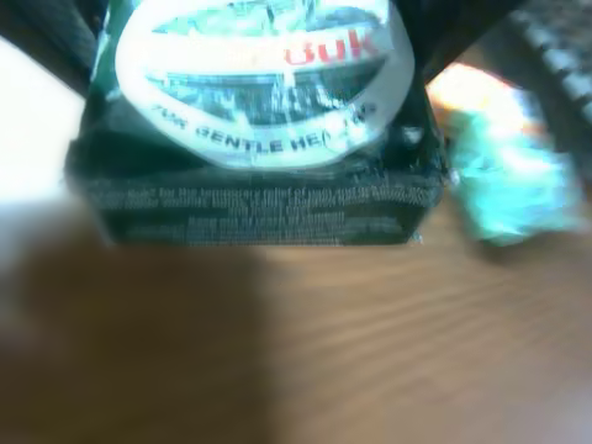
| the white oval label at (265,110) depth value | 6 centimeters |
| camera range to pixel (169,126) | 6 centimeters |
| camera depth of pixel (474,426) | 15 centimeters |
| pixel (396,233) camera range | 8 centimeters |
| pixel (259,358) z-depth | 11 centimeters |
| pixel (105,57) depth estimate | 6 centimeters |
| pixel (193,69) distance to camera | 7 centimeters |
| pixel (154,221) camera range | 7 centimeters |
